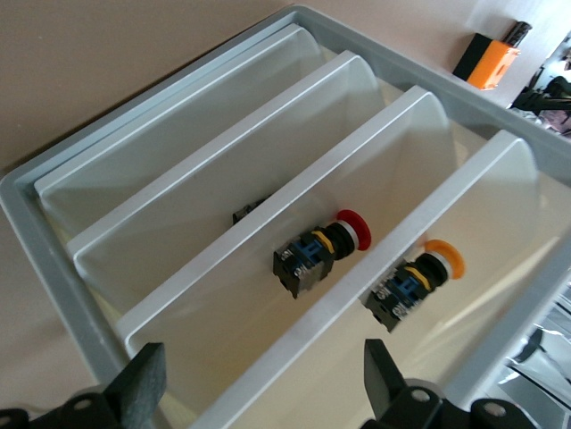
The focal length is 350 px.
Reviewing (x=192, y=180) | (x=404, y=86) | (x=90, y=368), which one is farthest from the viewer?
(x=404, y=86)

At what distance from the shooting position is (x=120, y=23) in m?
0.228

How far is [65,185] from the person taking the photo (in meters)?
0.251

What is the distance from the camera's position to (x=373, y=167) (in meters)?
0.262

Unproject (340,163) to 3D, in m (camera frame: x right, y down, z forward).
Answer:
(0.034, -0.036, 0.228)

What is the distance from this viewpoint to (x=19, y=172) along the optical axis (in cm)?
24.0

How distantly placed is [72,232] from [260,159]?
0.470 ft

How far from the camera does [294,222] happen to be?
0.764ft

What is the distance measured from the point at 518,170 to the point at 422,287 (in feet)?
0.347

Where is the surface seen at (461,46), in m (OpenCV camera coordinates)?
(0.303, -0.299, 0.598)

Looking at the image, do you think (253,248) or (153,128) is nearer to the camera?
(253,248)

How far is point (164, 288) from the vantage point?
0.622ft

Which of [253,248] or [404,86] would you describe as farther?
[404,86]

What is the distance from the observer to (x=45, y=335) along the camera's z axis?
0.363 meters

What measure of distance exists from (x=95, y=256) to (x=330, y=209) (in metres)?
0.162

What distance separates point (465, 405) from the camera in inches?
6.83

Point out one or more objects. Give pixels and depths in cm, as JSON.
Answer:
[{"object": "orange-capped button", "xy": [446, 255], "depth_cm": 25.3}]

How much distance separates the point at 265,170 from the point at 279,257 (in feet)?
0.249
